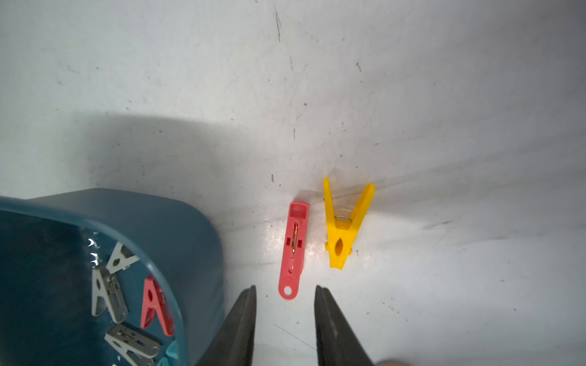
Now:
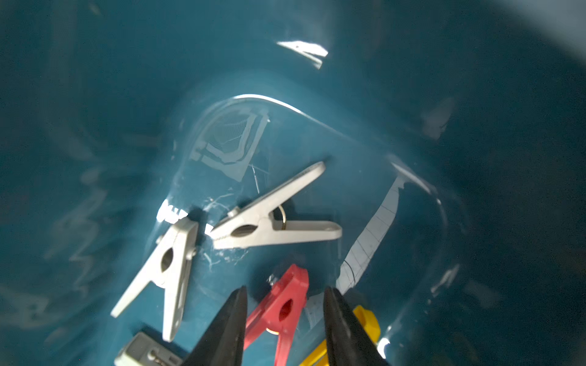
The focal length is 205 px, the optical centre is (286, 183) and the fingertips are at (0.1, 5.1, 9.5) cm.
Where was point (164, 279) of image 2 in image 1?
[101, 293]
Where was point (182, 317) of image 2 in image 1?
[127, 310]
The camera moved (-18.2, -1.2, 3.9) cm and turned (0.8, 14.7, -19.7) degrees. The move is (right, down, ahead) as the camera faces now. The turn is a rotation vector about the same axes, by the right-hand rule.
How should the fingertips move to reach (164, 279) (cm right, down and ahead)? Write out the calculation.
Same point in image 1: (101, 293)
Lens distortion: small
Without the rotation = (101, 293) rotated by (-0.8, -14.7, 19.7) degrees = (-73, 233)
Disparity in x = -73 - 164 = -237 px
Pixels from centre = -73 - 286 = -359 px
Depth = (focal length · move right - pixels from centre · move ahead) / disparity = (205 · (-18.2) - (-359) · 3.9) / (-237) = (-3731 - (-1400.1)) / (-237) = -2330.9 / (-237) = 9.8 cm
Right of the camera ≈ -5.8 cm
Down from the camera ≈ 4.3 cm
Offset = (right, down, depth) - fingertips = (-5.8, 4.3, 9.8) - (0.1, 5.1, 9.5) = (-5.9, -0.8, 0.3) cm
Between the fingers? no
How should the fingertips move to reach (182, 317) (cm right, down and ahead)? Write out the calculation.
Same point in image 1: (127, 310)
Lens distortion: small
Without the rotation = (127, 310) rotated by (-0.8, -14.7, 19.7) degrees = (-35, 264)
Disparity in x = -35 - 182 = -217 px
Pixels from centre = -35 - 286 = -321 px
Depth = (focal length · move right - pixels from centre · move ahead) / disparity = (205 · (-18.2) - (-321) · 3.9) / (-217) = (-3731 - (-1251.9)) / (-217) = -2479.1 / (-217) = 11.4 cm
Right of the camera ≈ -5.8 cm
Down from the camera ≈ 7.0 cm
Offset = (right, down, depth) - fingertips = (-5.8, 7.0, 11.4) - (0.1, 5.1, 9.5) = (-5.9, 1.9, 1.9) cm
Between the fingers? no
